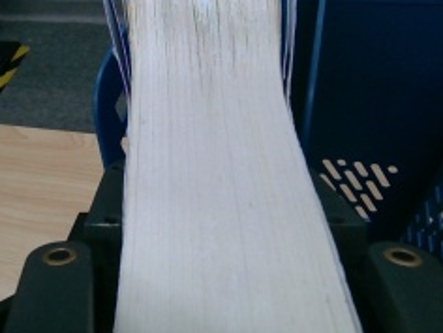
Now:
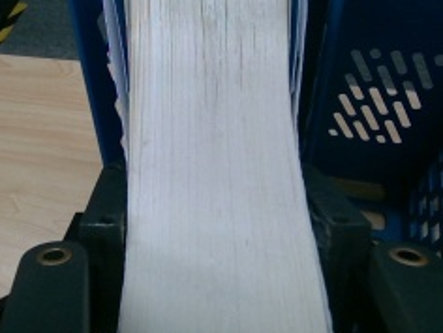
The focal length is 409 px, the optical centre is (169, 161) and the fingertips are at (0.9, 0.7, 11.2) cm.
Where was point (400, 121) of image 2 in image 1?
[374, 195]
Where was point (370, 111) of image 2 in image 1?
[348, 188]
